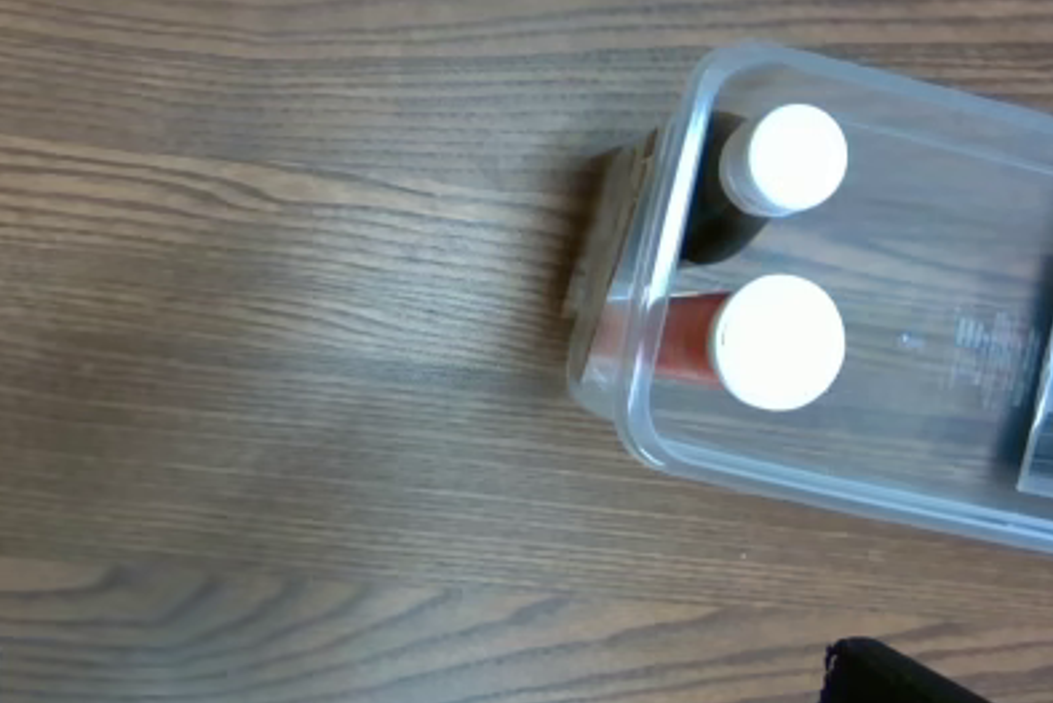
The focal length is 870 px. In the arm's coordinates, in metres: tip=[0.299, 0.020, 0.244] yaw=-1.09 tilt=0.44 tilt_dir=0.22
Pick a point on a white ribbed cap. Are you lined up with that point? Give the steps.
White ribbed cap: pixel (787, 148)
Spot straight below the gripper: (322, 428)
Error right in the picture ≈ 0.124 m
Error up in the picture ≈ 0.090 m
Picture right, in the arm's axes = (cos(yaw), sin(yaw)) = (cos(-1.09), sin(-1.09)) = (0.462, -0.887)
Picture up, in the arm's axes = (-sin(yaw), cos(yaw)) = (0.887, 0.462)
Move = error right × picture right + error up × picture up = 0.124 × (0.462, -0.887) + 0.090 × (0.887, 0.462) = (0.137, -0.068) m
New position = tip + move = (0.299, 0.020) + (0.137, -0.068) = (0.436, -0.048) m
Length of the move = √(0.137² + (-0.068)²) = 0.153 m
Lined up (within 0.02 m)? 0.153 ≥ 0.02, so no
